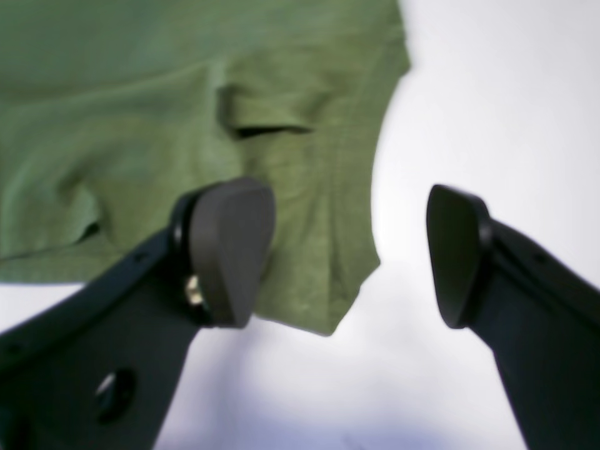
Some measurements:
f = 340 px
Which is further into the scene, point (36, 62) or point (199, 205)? point (36, 62)
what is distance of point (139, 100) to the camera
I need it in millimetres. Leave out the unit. 241
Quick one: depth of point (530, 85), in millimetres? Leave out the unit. 241
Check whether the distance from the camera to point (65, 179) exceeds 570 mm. No
